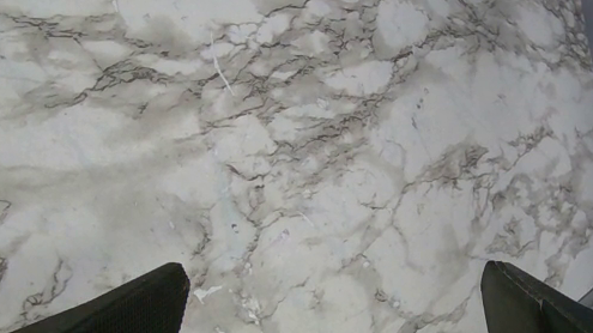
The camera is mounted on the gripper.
What's the camera's distance to the marble?
Answer:
roughly 13.7 inches
Measure the sideways offset of the marble from the jaws.
Answer:
2.0 inches to the left
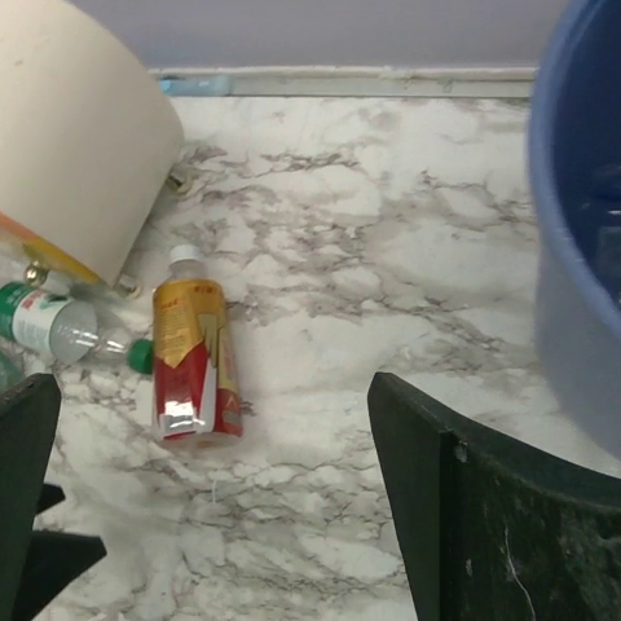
What's the camera's distance to the bottle near (54, 324)?
Answer:
roughly 20.9 inches
Measure the sideways offset of the bottle near (54, 324) from the jaws.
Answer:
6.4 inches to the left
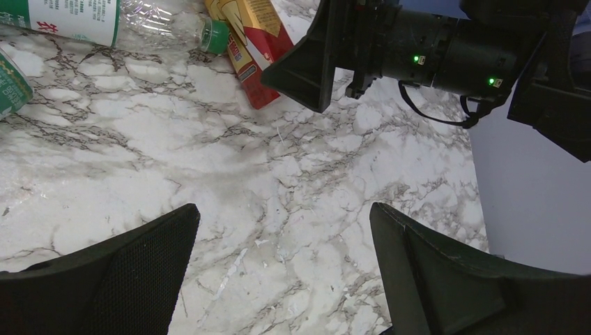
What's the camera's distance to the bottle near (136, 26)?
Answer:
roughly 11.3 inches
Measure the sideways offset of the bottle near (136, 26) from the jaws.
Answer:
5.8 inches to the left
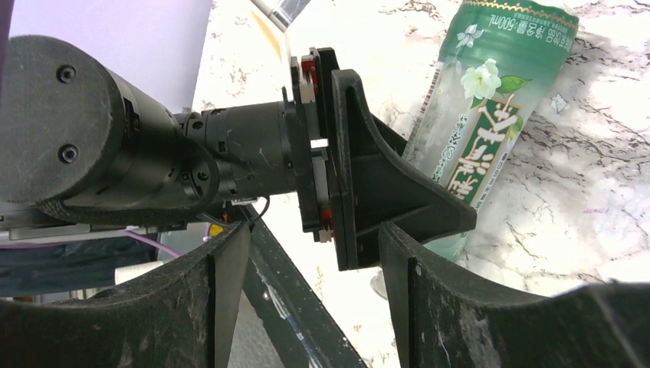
What's the camera's distance to the green label near (497, 118)?
Answer:
roughly 6.5 inches
Measure the sideways offset of the bottle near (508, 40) from the jaws.
Answer:
3.6 inches to the right
